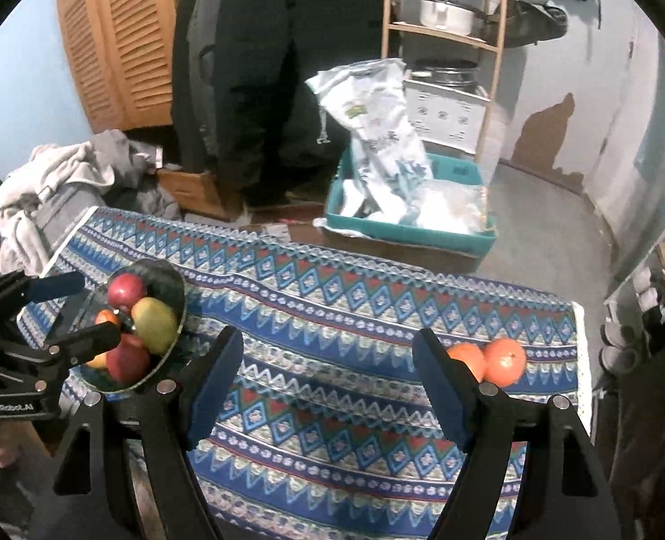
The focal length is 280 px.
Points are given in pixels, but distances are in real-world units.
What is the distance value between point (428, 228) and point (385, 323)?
24.4 cm

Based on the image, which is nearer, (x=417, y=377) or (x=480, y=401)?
(x=480, y=401)

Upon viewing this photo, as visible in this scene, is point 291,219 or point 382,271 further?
point 291,219

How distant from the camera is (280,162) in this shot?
2.239 ft

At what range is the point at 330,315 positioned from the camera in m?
0.387

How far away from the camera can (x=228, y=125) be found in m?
0.515

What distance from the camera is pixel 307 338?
1.209 ft

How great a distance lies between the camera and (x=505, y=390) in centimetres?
30.9

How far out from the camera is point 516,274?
0.868m

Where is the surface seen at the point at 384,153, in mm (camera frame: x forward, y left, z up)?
(514, -104, 231)

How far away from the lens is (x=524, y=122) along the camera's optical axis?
1.078 meters

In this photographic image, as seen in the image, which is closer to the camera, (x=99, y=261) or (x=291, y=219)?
(x=99, y=261)

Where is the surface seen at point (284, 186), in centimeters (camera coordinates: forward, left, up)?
(90.2, 16.3, 28.1)

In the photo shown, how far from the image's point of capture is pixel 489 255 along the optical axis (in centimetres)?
92.2

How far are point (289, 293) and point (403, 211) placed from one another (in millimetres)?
310

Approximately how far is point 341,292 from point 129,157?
35.01 inches

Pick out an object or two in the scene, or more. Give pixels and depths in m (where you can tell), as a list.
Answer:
- wooden shelf (447, 35)
- yellow-green fruit (155, 323): 0.311 m
- glass bowl (176, 285)

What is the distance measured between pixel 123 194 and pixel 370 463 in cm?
106.4
